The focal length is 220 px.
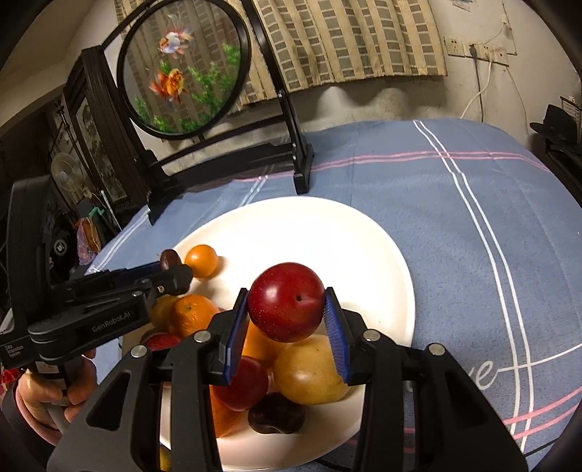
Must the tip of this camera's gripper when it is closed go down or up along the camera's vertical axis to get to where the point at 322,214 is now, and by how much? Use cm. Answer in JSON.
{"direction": "up", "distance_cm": 5.9}

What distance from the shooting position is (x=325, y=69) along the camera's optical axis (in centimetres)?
70.4

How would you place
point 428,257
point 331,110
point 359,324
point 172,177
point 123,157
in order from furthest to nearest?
1. point 123,157
2. point 331,110
3. point 172,177
4. point 428,257
5. point 359,324

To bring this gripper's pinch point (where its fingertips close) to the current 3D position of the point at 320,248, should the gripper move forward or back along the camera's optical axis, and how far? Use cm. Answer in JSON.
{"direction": "forward", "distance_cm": 7.5}

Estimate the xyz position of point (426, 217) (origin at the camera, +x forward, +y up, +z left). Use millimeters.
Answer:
(190, 19, -137)

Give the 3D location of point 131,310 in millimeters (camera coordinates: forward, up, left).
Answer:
(96, -40, 86)

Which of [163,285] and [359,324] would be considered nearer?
[359,324]

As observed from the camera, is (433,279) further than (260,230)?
No

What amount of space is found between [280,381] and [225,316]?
4.8cm

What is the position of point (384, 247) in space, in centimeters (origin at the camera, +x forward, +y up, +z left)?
(15.4, -0.8, -7.1)

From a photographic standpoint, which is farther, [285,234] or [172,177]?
[172,177]

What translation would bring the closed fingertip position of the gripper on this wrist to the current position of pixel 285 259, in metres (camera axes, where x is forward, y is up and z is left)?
(0.087, 0.015, 0.004)

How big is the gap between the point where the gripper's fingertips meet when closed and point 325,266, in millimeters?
69

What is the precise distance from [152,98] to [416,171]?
468mm

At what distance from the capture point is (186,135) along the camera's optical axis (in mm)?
360

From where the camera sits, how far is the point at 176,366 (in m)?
0.056

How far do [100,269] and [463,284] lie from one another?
562 mm

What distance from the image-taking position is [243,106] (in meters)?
0.788

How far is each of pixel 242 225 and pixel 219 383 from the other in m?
0.205

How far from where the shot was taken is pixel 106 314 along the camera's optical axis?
0.081m

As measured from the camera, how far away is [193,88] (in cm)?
29.8

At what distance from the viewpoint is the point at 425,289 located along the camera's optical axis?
144 mm

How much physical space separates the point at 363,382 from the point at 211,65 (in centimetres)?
41.4

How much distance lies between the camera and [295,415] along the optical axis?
9.1cm

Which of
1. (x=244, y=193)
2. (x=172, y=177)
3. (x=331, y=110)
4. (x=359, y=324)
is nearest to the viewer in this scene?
(x=359, y=324)

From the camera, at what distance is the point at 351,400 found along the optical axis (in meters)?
0.094

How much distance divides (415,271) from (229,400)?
15.9 cm
